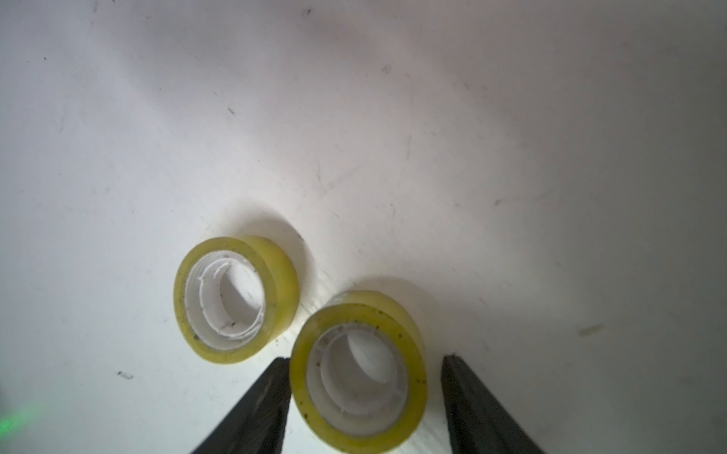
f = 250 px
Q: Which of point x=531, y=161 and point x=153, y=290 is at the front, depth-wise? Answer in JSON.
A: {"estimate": "point x=531, y=161"}
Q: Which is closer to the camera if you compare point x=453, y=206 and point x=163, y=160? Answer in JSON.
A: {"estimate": "point x=453, y=206"}
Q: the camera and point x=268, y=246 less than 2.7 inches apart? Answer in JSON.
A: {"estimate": false}
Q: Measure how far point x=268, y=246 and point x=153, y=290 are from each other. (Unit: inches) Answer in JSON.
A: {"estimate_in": 2.6}
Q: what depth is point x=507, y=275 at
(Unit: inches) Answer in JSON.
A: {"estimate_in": 3.6}
